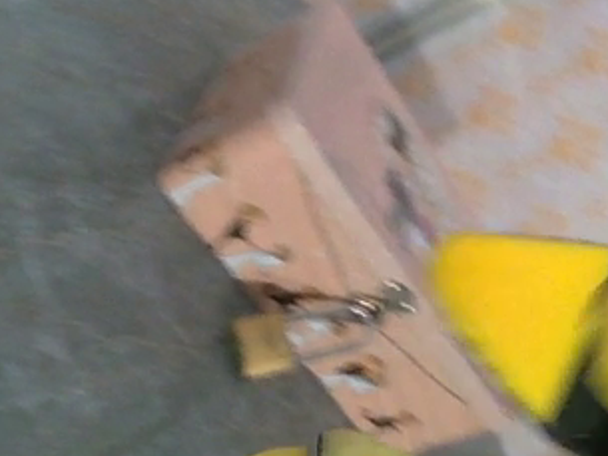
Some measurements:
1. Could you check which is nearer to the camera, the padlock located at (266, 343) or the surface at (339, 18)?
padlock located at (266, 343)
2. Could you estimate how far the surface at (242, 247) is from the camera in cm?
41.5
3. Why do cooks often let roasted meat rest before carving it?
Resting helps the meat hold on to its juices when it is cut.
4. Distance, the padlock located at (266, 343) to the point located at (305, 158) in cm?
9.5
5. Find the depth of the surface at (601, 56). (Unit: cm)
76.8
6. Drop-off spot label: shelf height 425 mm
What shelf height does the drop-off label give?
425 mm
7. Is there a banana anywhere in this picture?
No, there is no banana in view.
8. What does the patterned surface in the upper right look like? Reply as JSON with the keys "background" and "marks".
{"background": "pale pinkish white", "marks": "blurry orange patches"}
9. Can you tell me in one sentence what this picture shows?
A blurry close-up shows a pinkish-tan box-like object with a padlock hanging from a metal fastening, on a dark grey surface beside a pale orange-patterned area, with yellow gripper parts at the edge.
